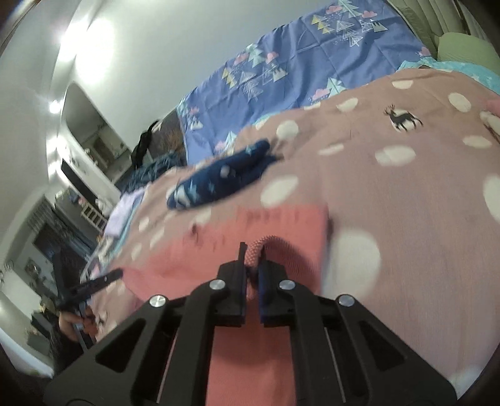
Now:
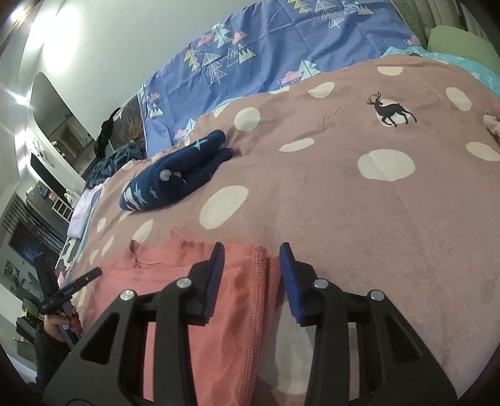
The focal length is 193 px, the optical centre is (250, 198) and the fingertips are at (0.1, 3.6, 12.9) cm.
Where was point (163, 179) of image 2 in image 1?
[222, 176]
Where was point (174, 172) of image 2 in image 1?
[231, 170]
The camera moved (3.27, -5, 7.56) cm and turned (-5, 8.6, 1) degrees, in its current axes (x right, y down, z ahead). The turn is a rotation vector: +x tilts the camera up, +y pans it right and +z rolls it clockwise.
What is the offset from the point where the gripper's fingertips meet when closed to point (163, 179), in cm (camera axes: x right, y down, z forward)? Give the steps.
Same point in image 1: (222, 176)
Lens distortion: too large to triangulate
Depth ~ 31.5 cm
Right of the camera ~ -15.4 cm
Down from the camera ~ -3.3 cm
From the fingertips = (right, down, depth) - fingertips = (-15.4, -3.3, 31.5) - (0.1, 3.6, 12.9) = (-15.5, -6.9, 18.6) cm
Between the fingers? no
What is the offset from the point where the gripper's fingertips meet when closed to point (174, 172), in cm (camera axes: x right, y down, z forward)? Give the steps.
Same point in image 1: (231, 170)
Lens distortion: too large to triangulate
Depth ~ 33.1 cm
Right of the camera ~ -14.0 cm
Down from the camera ~ -4.6 cm
From the fingertips = (right, down, depth) - fingertips = (-14.0, -4.6, 33.1) - (0.1, 3.6, 12.9) = (-14.1, -8.2, 20.2) cm
Between the fingers? no
